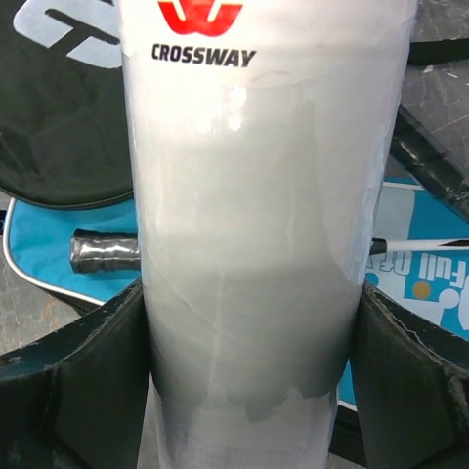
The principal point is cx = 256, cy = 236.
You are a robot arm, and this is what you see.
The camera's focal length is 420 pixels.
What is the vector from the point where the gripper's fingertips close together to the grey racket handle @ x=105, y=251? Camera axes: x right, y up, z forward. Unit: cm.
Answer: (-9.5, 0.7, 11.8)
